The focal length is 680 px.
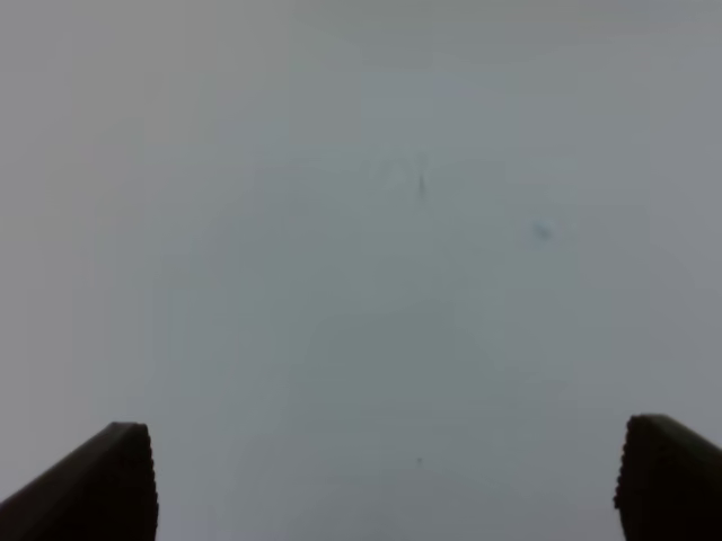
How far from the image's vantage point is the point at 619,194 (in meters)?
0.41

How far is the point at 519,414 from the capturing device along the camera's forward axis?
1.209 feet

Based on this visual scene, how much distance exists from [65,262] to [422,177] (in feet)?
0.69

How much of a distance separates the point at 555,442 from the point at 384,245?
14.2 cm

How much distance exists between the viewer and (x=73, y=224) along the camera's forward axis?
39.3 centimetres

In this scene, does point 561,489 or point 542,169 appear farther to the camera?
point 542,169

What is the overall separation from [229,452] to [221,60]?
0.24 metres

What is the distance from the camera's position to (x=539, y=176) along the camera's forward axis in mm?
414

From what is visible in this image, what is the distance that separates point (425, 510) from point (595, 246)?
178 millimetres

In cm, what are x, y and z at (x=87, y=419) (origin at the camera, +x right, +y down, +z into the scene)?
(-14.1, 7.9, 35.9)

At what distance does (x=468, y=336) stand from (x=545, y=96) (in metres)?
0.16

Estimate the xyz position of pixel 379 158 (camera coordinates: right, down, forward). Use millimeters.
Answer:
(12, -66, 414)

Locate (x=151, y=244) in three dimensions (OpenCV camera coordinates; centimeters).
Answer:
(-11.8, -1.3, 39.1)

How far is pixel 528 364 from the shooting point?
1.235 feet

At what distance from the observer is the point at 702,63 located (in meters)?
0.44

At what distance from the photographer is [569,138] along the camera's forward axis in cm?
42.2

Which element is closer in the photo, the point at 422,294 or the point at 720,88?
the point at 422,294

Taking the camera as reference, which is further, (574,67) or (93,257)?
(574,67)

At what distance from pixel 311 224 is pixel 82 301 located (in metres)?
0.13

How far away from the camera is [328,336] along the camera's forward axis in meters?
0.38

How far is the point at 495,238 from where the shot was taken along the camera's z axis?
0.40 meters
